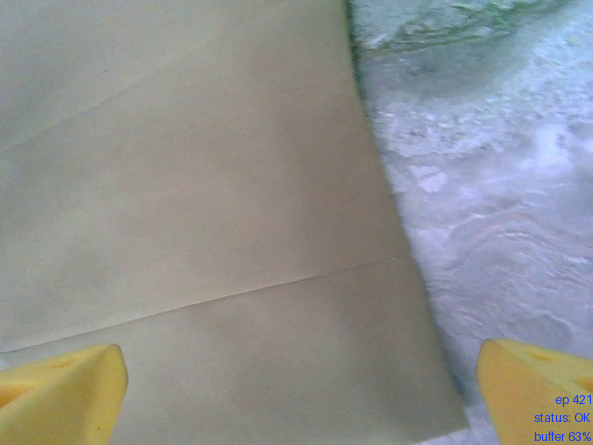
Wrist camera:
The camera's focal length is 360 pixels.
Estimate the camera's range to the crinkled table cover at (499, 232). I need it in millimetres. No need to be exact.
144mm
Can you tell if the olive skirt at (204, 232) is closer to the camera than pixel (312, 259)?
no
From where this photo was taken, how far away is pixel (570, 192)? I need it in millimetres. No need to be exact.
136mm
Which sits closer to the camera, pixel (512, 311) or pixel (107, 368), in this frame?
pixel (107, 368)
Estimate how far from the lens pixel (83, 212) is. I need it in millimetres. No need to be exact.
255mm
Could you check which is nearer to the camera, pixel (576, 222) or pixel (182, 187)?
pixel (576, 222)
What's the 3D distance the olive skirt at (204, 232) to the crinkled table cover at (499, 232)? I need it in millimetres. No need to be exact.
149mm
